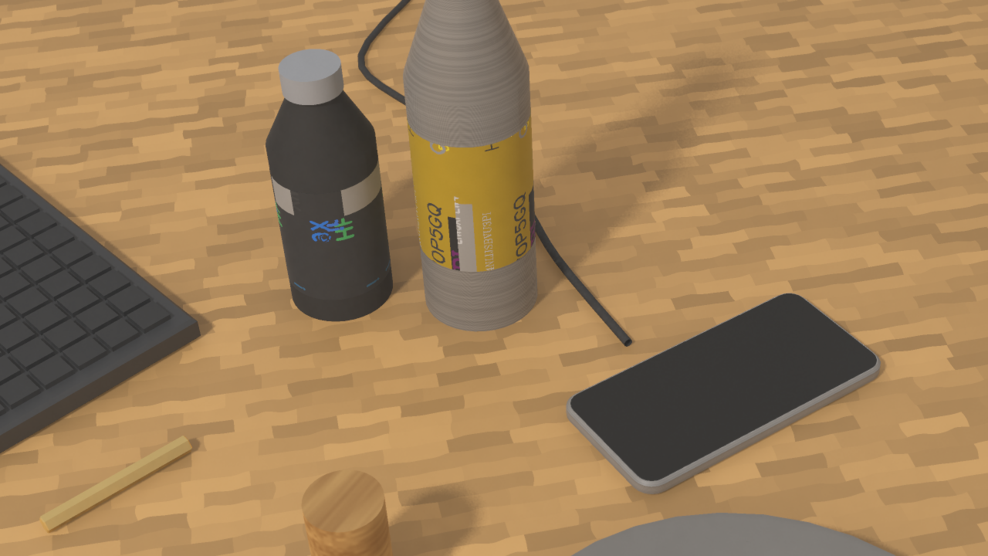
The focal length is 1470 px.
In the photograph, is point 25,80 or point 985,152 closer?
point 985,152

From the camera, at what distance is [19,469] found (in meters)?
0.70

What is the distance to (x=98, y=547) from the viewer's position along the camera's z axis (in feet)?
2.16

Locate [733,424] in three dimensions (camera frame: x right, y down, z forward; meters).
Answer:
(0.112, 0.069, 0.688)

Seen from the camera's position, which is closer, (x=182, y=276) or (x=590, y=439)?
(x=590, y=439)

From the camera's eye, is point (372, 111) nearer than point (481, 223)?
No

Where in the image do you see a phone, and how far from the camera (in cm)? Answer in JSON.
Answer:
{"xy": [720, 391], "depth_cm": 70.5}

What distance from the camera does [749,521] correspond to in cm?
62.3

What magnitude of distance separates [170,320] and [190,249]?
79mm

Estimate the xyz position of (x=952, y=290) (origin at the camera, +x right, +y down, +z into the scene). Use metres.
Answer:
(0.239, 0.007, 0.767)

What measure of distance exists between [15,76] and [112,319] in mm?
299

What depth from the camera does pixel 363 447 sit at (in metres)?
0.70

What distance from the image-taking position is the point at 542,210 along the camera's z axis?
2.747 ft

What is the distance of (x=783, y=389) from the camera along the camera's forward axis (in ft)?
2.31

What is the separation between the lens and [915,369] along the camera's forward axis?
72.3cm

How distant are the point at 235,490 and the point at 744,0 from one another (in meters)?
0.53

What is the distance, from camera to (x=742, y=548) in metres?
0.62

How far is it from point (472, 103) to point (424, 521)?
0.626 ft
